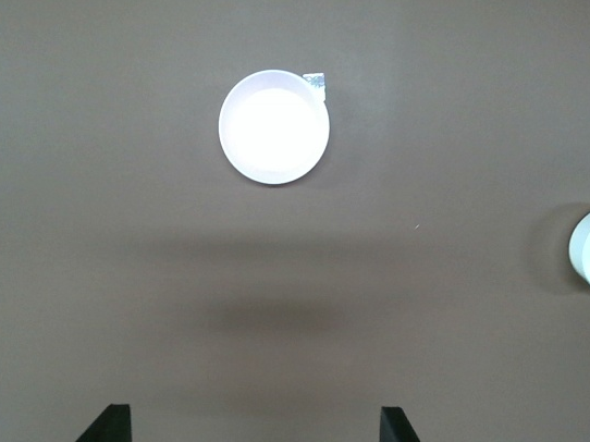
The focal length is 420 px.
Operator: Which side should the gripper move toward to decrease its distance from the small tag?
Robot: right
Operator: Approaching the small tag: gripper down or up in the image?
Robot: up
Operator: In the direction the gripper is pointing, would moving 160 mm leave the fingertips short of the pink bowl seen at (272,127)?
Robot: yes
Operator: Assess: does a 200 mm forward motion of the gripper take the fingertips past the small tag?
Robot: no
